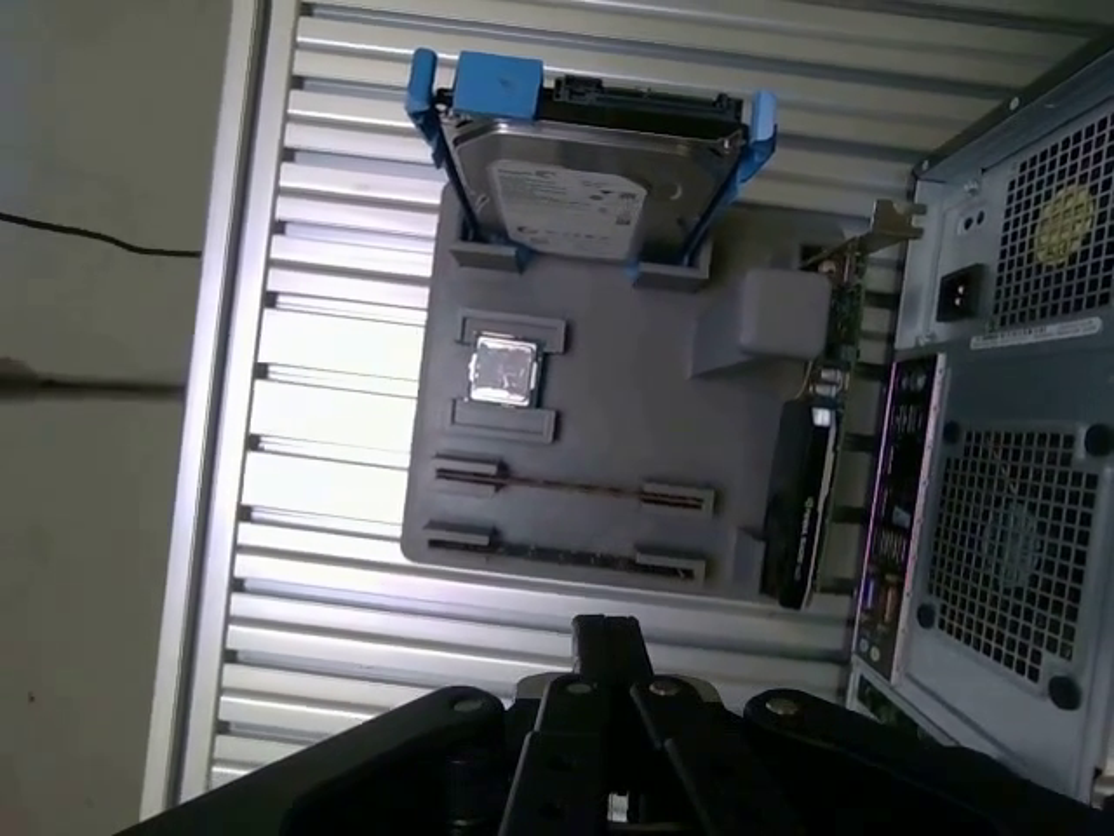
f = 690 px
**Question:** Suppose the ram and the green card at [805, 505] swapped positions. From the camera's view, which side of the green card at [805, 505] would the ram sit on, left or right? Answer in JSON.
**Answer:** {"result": "right"}

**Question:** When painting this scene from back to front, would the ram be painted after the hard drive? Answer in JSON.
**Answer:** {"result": "no"}

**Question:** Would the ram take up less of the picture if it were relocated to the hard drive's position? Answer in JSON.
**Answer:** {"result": "no"}

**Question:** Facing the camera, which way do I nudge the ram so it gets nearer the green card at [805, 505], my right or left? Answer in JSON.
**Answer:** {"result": "left"}

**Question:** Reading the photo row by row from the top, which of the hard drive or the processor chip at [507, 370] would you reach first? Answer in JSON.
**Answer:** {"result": "the hard drive"}

